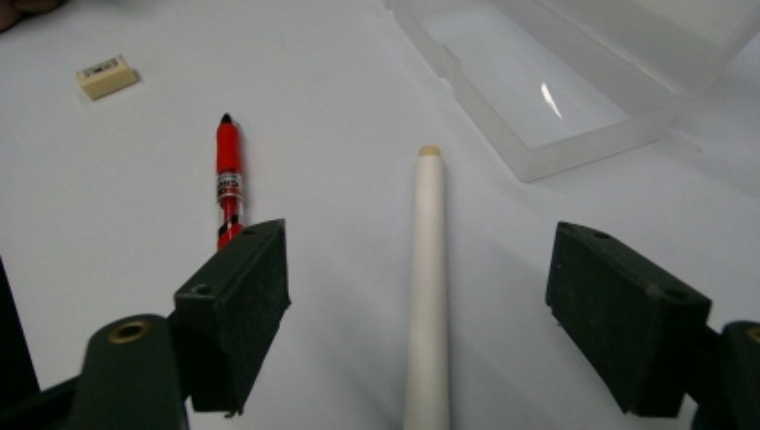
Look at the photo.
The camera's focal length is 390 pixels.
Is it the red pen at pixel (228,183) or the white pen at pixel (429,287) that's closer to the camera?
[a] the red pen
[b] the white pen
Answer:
b
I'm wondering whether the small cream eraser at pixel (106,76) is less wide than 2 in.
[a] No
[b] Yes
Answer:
b
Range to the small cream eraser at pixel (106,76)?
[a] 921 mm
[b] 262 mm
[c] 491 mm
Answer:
b
